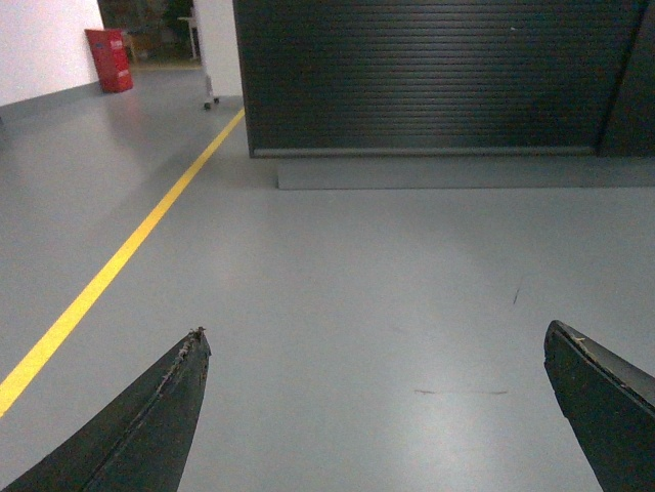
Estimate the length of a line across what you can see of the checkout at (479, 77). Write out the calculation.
Real span: about 133.1 cm
Edge pixels: (243, 77), (616, 77)
Apparent span = 616 - 243 = 373 px
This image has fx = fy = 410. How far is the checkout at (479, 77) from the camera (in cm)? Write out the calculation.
Distance = focal length * real span / apparent span = 410 * 133.1 / 373 = 146.3 cm
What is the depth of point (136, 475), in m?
0.07
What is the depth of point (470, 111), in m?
1.51
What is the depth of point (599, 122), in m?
1.53
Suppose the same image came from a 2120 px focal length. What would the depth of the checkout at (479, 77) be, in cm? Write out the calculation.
Distance = focal length * real span / apparent span = 2120 * 133.1 / 373 = 756.5 cm
